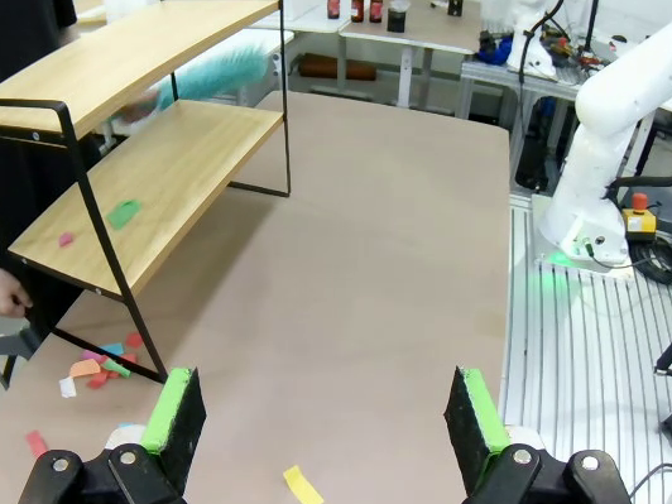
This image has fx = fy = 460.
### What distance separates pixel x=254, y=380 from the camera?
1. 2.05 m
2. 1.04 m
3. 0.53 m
3.

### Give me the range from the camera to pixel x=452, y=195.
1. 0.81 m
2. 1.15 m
1.

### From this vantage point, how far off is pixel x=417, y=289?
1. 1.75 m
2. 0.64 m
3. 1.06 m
2.

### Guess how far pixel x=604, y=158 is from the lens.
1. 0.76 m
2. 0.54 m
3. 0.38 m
1.

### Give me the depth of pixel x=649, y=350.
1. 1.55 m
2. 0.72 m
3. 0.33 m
2.

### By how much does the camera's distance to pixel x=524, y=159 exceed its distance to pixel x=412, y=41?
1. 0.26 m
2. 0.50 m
2.

